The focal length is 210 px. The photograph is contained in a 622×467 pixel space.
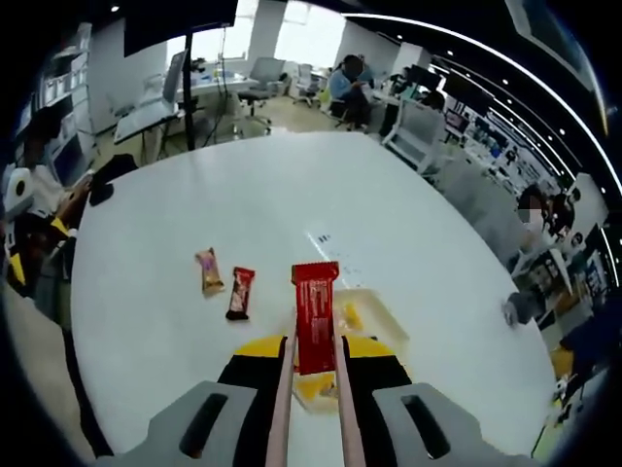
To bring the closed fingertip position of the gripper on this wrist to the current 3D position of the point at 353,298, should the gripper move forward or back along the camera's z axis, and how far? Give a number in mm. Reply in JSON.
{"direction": "forward", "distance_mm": 203}

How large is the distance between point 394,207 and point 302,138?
0.431m

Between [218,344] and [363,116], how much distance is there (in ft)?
7.631

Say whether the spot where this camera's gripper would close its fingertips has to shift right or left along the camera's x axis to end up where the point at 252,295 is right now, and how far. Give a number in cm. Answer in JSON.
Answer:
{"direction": "left", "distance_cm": 11.2}

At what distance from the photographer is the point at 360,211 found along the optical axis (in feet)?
1.667

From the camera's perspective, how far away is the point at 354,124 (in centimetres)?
210.5

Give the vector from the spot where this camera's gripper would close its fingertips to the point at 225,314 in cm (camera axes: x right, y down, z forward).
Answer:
(-14.5, 5.7, 15.0)

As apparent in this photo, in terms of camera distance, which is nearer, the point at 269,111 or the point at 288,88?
the point at 269,111

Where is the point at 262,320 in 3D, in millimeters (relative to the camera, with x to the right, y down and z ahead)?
(-79, 123, 294)

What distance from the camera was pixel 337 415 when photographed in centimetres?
21.9

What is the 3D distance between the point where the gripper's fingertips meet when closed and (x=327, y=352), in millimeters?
24

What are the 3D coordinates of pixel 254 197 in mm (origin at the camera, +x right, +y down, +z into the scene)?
(-141, -102, 460)

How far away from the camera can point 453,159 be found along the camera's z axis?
5.396 ft

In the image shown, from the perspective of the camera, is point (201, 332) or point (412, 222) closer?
point (201, 332)

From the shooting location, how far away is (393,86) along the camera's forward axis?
9.903ft

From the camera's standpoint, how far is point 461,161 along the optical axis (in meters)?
1.667

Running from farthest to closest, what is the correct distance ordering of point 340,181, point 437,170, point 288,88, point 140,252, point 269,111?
1. point 288,88
2. point 269,111
3. point 437,170
4. point 340,181
5. point 140,252

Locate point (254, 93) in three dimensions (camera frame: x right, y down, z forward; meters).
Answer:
(-0.722, -1.762, 1.935)

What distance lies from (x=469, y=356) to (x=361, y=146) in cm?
83.1

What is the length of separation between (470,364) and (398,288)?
0.265m

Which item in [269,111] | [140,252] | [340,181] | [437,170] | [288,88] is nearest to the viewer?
[140,252]

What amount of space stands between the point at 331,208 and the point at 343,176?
16.5cm

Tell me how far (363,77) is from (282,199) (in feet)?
7.743

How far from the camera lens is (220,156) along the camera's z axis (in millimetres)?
543

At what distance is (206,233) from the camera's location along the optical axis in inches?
14.46

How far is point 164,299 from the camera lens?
268 millimetres

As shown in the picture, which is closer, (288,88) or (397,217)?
(397,217)
